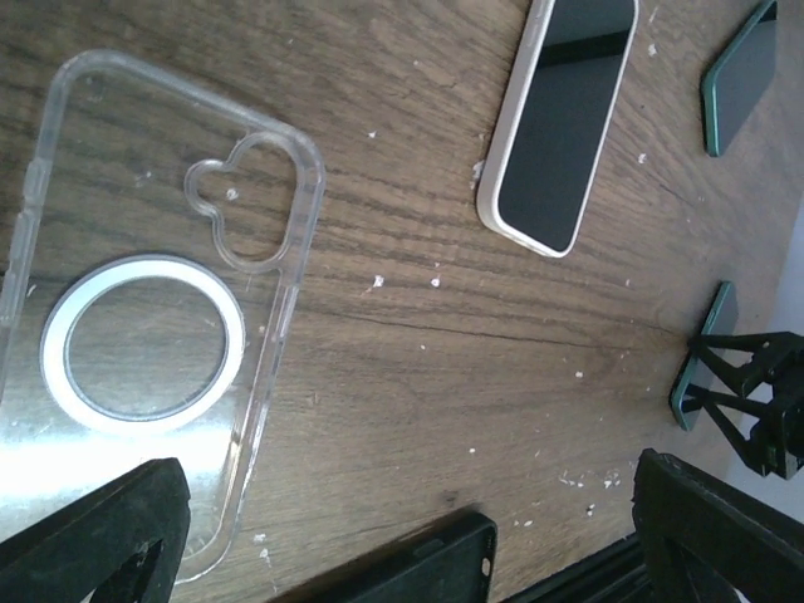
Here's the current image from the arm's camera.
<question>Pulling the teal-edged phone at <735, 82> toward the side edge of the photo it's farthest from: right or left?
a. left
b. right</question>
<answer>a. left</answer>
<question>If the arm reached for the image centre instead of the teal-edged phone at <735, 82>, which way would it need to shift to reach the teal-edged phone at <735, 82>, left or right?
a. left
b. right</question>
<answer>b. right</answer>
